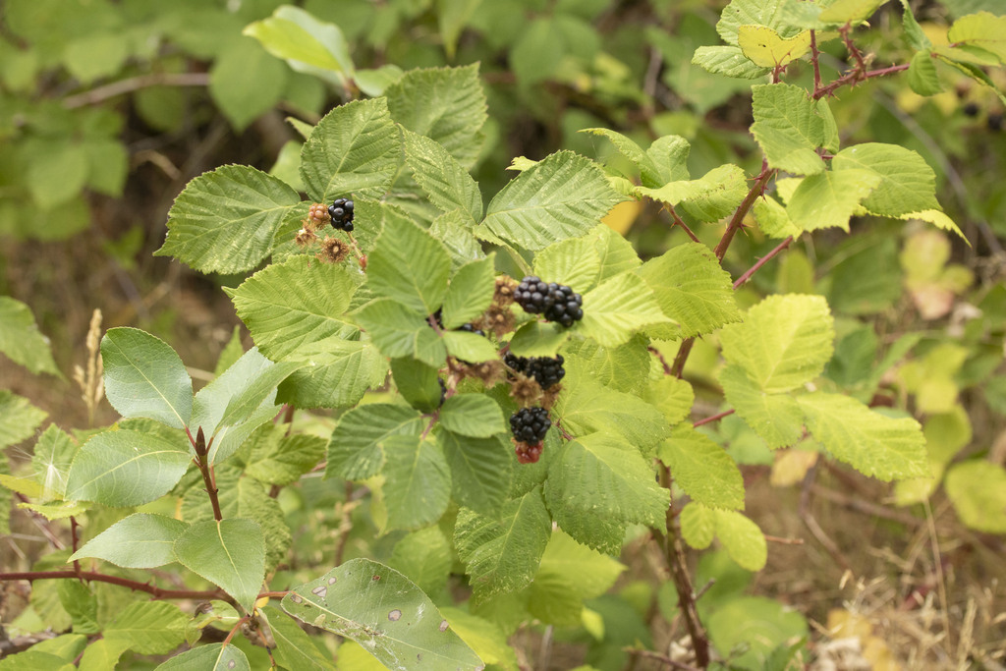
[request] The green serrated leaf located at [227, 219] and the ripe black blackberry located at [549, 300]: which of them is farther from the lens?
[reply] The green serrated leaf is further away.
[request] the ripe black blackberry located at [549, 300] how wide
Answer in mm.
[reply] I'd say 13mm.
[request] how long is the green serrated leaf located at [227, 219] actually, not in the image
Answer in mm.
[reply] I make the green serrated leaf located at [227, 219] about 67mm.
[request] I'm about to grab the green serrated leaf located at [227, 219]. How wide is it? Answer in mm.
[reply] I'd say 47mm.
